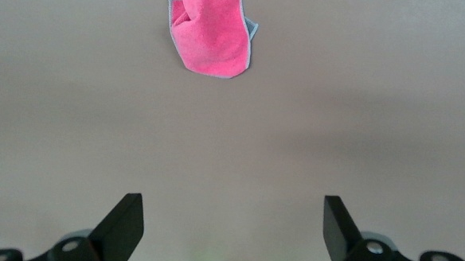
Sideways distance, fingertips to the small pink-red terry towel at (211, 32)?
6.2 cm to the left.
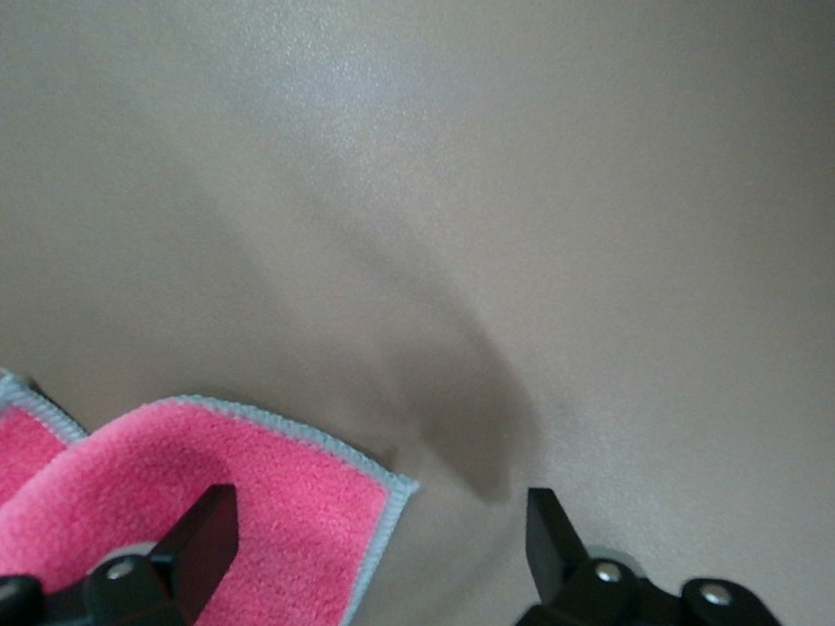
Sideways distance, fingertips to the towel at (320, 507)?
2.1 cm to the left.
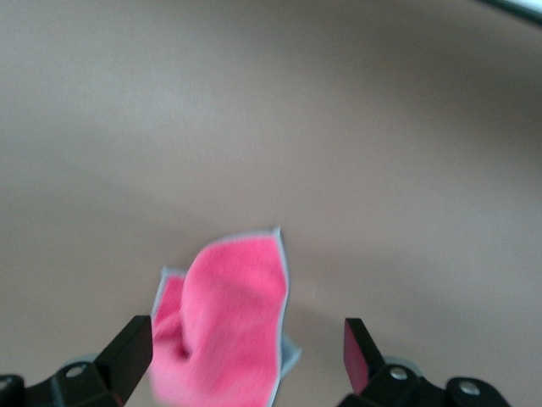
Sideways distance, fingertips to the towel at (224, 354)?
3.4 cm to the left.
